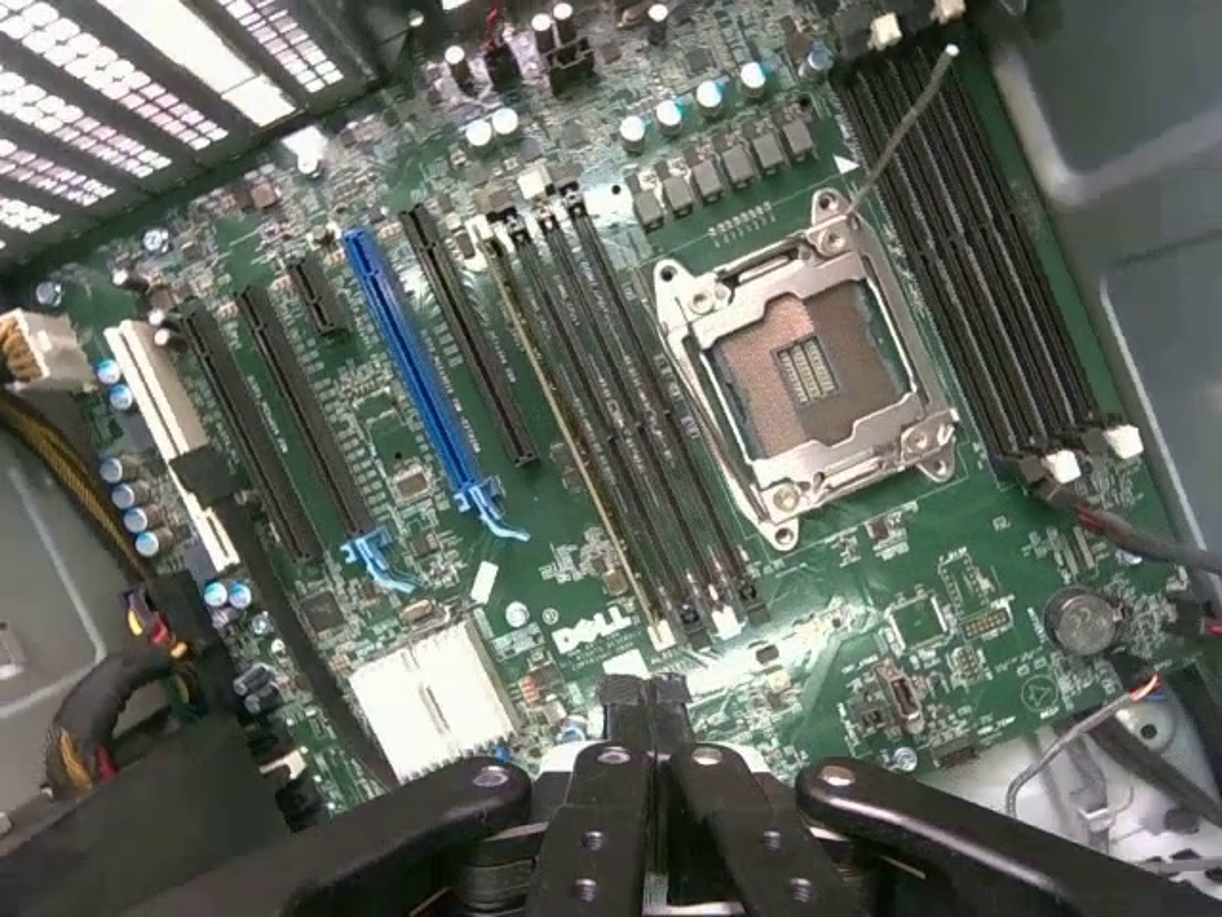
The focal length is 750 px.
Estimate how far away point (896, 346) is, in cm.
24.4
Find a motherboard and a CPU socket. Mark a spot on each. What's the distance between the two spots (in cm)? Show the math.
Motherboard: pixel (583, 373), depth ≈ 24.5 cm
CPU socket: pixel (799, 358), depth ≈ 24.5 cm
Gap across the image ≈ 7.0 cm
Depth gap = 24.5 − 24.5 = 0.0 cm
Straight-line distance = √(gap across the image² + depth gap²) = √(7.0² + 0.0²) = 7.0 cm
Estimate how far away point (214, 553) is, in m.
0.243
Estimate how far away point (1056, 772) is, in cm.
27.1
